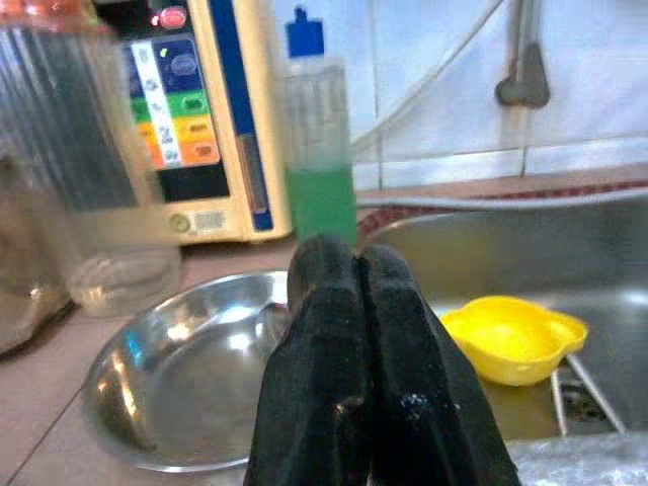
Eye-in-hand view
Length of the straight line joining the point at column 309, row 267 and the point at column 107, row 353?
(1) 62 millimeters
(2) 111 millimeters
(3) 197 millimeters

3

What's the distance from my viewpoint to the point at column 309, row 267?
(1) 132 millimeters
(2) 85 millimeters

2

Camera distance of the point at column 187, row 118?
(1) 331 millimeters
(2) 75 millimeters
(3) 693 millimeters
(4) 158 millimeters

1

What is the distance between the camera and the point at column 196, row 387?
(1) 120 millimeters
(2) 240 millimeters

2

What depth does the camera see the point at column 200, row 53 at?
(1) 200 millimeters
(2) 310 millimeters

2

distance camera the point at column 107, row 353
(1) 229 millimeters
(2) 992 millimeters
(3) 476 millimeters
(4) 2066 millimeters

1

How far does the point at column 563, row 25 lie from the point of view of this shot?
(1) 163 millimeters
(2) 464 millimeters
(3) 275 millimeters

2

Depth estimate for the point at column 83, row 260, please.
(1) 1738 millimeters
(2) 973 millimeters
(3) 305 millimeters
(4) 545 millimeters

3

